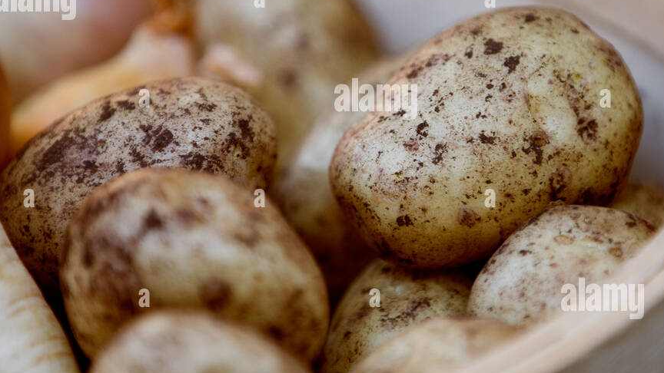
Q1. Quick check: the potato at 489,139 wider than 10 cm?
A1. No.

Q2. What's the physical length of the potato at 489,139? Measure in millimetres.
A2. 85 mm.

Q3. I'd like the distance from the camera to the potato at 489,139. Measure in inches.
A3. 15.1 in.

